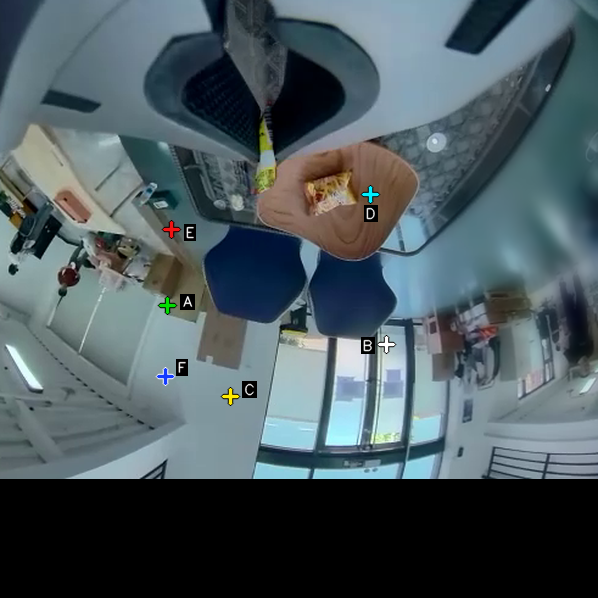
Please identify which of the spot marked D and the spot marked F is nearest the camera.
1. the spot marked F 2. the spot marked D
2

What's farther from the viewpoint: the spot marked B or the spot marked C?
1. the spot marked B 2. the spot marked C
1

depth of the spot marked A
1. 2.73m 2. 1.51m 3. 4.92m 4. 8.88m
1

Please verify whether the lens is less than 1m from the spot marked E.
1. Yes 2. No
2

